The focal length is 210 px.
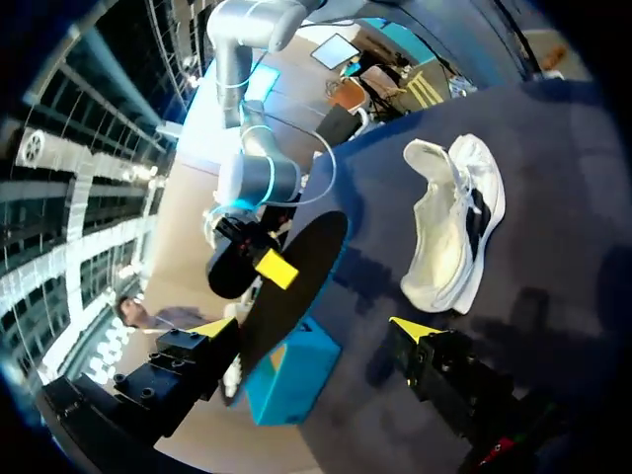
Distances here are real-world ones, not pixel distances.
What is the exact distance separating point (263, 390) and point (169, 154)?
665.4 centimetres

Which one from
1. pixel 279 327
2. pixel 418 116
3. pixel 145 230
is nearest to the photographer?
pixel 279 327

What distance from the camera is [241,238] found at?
24.5cm

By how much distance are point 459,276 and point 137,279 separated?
704.1 cm

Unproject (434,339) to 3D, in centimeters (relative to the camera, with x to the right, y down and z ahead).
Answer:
(5.1, 4.1, 7.1)

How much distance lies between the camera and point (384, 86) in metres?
1.76

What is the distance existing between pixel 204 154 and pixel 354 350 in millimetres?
2043

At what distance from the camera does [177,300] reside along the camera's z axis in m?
2.12

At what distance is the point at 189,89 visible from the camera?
3890 mm

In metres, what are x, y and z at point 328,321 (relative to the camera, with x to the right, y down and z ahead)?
(0.038, 0.213, 0.531)

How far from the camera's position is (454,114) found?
32.1 centimetres

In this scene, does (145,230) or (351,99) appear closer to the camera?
(351,99)

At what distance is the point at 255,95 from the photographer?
147.5cm

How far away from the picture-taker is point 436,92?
1.27 m

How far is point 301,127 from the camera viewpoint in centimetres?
199.8

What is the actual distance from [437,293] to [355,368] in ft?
0.93

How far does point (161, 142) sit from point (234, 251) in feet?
22.18

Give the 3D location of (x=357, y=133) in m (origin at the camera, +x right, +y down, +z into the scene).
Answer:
(0.324, -0.801, 1.382)

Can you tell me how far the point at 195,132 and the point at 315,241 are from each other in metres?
2.02

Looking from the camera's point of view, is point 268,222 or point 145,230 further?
point 145,230

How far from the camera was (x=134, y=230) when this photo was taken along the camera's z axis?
4.56 meters

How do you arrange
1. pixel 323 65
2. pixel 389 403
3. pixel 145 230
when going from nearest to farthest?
pixel 389 403
pixel 323 65
pixel 145 230
